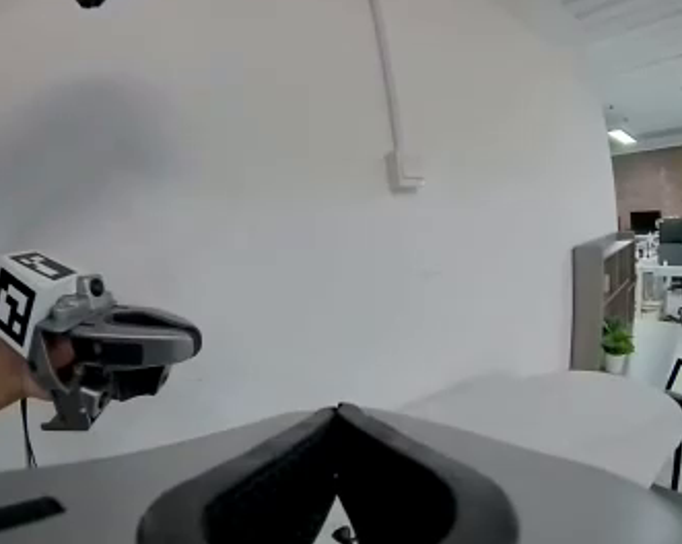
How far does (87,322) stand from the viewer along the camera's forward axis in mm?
218

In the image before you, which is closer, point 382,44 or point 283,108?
point 283,108

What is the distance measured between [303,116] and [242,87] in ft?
0.518

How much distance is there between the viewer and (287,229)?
0.684 metres

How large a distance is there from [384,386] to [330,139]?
0.667 m

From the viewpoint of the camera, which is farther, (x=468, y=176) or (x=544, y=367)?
(x=544, y=367)

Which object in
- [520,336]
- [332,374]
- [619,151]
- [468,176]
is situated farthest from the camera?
[619,151]

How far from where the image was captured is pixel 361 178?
768 millimetres

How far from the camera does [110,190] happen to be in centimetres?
50.6

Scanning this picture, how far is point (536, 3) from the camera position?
49.66 inches

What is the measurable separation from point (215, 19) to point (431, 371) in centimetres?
111.4

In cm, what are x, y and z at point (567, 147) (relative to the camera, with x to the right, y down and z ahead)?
(119.3, -63.7, 135.0)

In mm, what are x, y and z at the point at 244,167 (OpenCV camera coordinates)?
(-208, -221, 629)

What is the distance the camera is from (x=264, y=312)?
67.1 cm

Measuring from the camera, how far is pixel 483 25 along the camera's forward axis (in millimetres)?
1003

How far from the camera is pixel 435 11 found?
87.3 centimetres

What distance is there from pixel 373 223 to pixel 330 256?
5.92 inches

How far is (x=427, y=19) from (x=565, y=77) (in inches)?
45.80

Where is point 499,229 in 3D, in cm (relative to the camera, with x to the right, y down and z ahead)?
(57.5, -14.8, 105.3)

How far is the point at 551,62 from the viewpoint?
1.288 metres

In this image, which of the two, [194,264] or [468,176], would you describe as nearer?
[194,264]

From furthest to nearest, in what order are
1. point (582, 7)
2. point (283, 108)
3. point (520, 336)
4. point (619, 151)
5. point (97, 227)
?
point (619, 151) > point (582, 7) > point (520, 336) > point (283, 108) > point (97, 227)

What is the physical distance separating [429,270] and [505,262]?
0.398 meters
